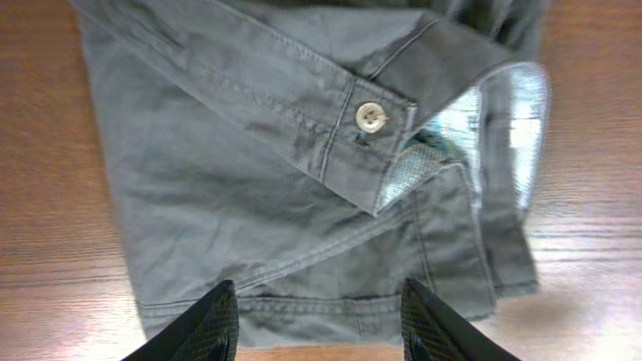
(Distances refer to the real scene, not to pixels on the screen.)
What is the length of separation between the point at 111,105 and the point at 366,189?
16.7cm

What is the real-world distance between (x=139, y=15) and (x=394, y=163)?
164 mm

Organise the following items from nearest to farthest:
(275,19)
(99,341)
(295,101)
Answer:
(275,19), (295,101), (99,341)

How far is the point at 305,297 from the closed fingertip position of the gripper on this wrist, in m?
0.135

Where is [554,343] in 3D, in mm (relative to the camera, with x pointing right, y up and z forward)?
(198, -138, 274)

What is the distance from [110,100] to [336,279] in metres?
0.185

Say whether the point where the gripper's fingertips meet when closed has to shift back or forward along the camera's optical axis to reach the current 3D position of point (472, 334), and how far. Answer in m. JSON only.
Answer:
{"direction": "back", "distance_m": 0.033}

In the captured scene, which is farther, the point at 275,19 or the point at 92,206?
the point at 92,206

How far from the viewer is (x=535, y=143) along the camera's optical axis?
0.188 metres

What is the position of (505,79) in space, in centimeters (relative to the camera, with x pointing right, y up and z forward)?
(9.6, 5.3, 17.0)

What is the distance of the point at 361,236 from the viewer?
0.212 metres

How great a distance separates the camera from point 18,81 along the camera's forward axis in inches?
8.84

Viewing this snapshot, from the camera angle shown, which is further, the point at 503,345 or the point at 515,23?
the point at 503,345

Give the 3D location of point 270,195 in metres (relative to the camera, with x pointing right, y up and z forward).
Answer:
(-0.033, -0.009, 0.210)

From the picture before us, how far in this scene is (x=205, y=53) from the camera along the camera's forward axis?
0.177m

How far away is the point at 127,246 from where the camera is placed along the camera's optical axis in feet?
0.701

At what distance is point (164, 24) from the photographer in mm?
178

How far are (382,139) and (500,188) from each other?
9.5 cm

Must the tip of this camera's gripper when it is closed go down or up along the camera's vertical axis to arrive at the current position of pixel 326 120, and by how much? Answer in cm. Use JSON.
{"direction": "up", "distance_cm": 6.7}

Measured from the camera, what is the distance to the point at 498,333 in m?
0.272

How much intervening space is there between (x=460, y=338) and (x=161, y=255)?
20.3 centimetres

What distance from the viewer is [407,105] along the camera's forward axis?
0.528ft

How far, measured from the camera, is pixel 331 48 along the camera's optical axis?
16.8 centimetres

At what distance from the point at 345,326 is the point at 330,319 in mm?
11

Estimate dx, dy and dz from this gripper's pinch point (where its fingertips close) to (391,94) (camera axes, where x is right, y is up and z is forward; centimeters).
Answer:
(3.6, 7.7, 6.9)

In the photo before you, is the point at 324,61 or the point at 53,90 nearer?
the point at 324,61

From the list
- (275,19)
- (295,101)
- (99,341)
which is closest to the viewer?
(275,19)
